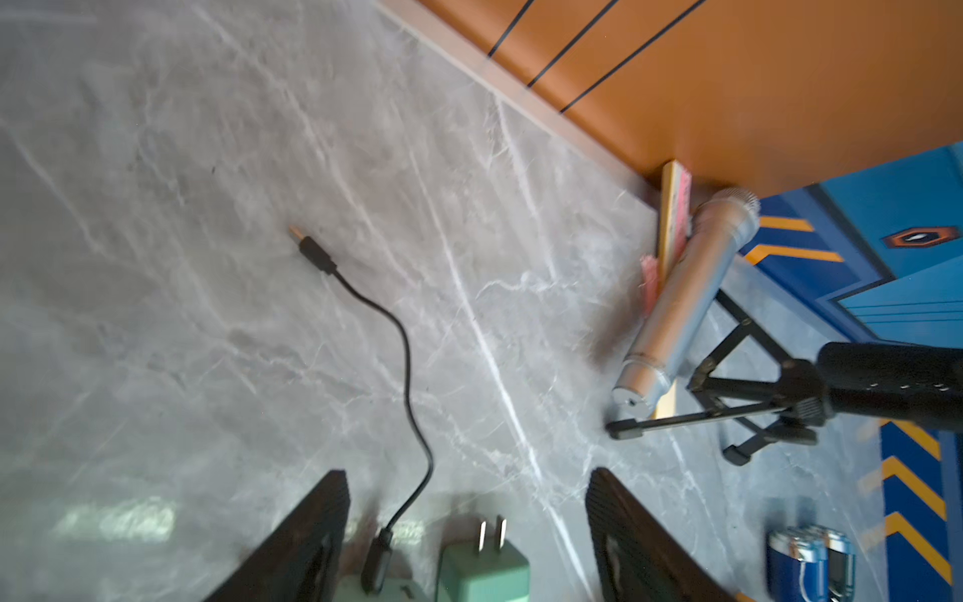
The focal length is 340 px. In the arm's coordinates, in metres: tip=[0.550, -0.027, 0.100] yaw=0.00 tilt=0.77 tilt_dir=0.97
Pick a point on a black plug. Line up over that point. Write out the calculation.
Black plug: pixel (379, 553)
Spot straight below the gripper: (388, 425)
Offset right in the image ~ -0.006 m
Offset up in the image ~ -0.047 m
Image right, in the arm's axes = (cos(yaw), sin(yaw)) = (cos(0.00), sin(0.00)) = (1.000, 0.000)
Image up, in the arm's axes = (-sin(yaw), cos(yaw)) = (0.000, 1.000)
Move = offset right * image right + offset up * image up = -0.006 * (1.000, 0.000) + (-0.047) * (0.000, 1.000) = (-0.006, -0.047) m
Target = tip + move = (0.550, -0.027) + (-0.006, -0.047) = (0.544, -0.074) m
Length of the move = sqrt((-0.006)**2 + (-0.047)**2) = 0.047 m
Already lined up (within 0.02 m)? 0.047 >= 0.02, so no
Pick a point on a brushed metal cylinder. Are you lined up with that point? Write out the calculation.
Brushed metal cylinder: pixel (727, 218)
Spot straight below the gripper: (388, 425)
Offset right in the image ~ 0.270 m
Offset up in the image ~ 0.136 m
Image right, in the arm's axes = (cos(yaw), sin(yaw)) = (cos(0.00), sin(0.00)) = (1.000, 0.000)
Image up, in the arm's axes = (-sin(yaw), cos(yaw)) = (0.000, 1.000)
Move = offset right * image right + offset up * image up = 0.270 * (1.000, 0.000) + 0.136 * (0.000, 1.000) = (0.270, 0.136) m
Target = tip + move = (0.550, -0.027) + (0.270, 0.136) = (0.820, 0.109) m
Length of the move = sqrt(0.270**2 + 0.136**2) = 0.302 m
Lined up (within 0.02 m)? 0.302 >= 0.02, so no
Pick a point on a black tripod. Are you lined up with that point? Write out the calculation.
Black tripod: pixel (870, 379)
Spot straight below the gripper: (388, 425)
Offset right in the image ~ 0.365 m
Offset up in the image ~ 0.012 m
Image right, in the arm's axes = (cos(yaw), sin(yaw)) = (cos(0.00), sin(0.00)) = (1.000, 0.000)
Image up, in the arm's axes = (-sin(yaw), cos(yaw)) = (0.000, 1.000)
Move = offset right * image right + offset up * image up = 0.365 * (1.000, 0.000) + 0.012 * (0.000, 1.000) = (0.365, 0.012) m
Target = tip + move = (0.550, -0.027) + (0.365, 0.012) = (0.915, -0.015) m
Length of the move = sqrt(0.365**2 + 0.012**2) = 0.365 m
Lined up (within 0.02 m)? 0.365 >= 0.02, so no
